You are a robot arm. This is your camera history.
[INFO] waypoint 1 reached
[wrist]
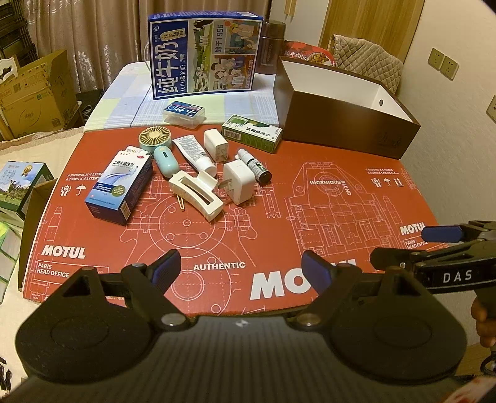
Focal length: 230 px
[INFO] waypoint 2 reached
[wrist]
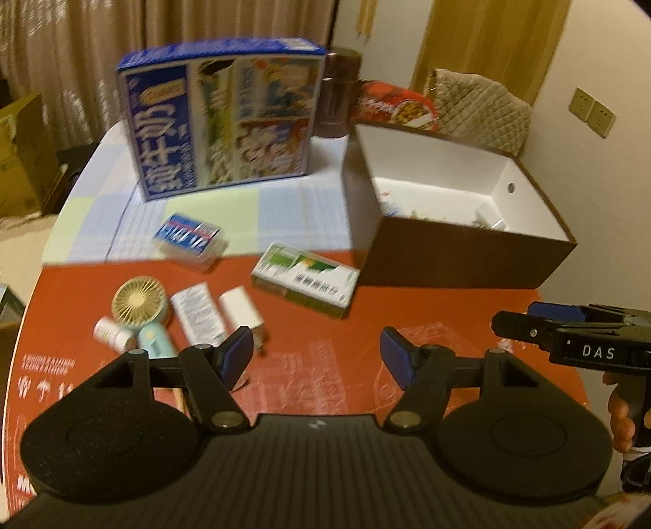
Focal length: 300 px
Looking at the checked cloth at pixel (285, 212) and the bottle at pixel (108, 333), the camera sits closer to the bottle.
